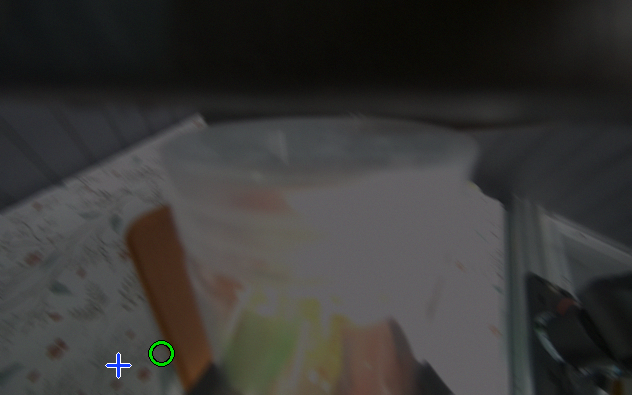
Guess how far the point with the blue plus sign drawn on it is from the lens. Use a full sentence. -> The distance between the camera and the point with the blue plus sign drawn on it comes out to 0.247m.
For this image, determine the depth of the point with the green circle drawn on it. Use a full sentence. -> The estimated depth of the point with the green circle drawn on it from the camera is 0.258m.
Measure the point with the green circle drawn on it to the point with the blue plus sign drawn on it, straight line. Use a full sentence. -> The point with the green circle drawn on it and the point with the blue plus sign drawn on it sit about 0.042m from each other.
